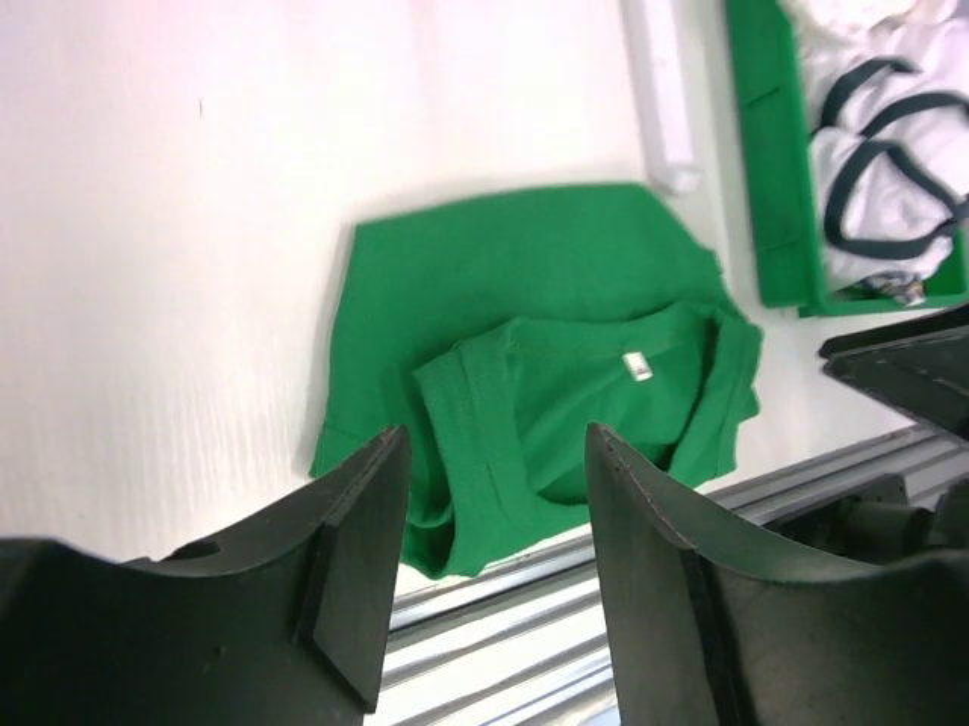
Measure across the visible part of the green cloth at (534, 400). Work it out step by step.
Actual size: about 21.2 cm
Endpoints: (456, 203), (583, 522)
Size in pixels = sqrt((583 - 456)^2 + (522 - 203)^2) = 343 px
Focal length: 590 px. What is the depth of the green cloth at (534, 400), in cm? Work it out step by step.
Distance from the camera = focal length * actual size / size in pixels = 590 * 21.2 / 343 = 36.5 cm
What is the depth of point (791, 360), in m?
0.519
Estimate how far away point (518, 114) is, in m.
0.394
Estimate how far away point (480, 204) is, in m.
0.356
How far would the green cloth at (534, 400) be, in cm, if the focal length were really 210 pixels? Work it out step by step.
Distance from the camera = focal length * actual size / size in pixels = 210 * 21.2 / 343 = 13.0 cm
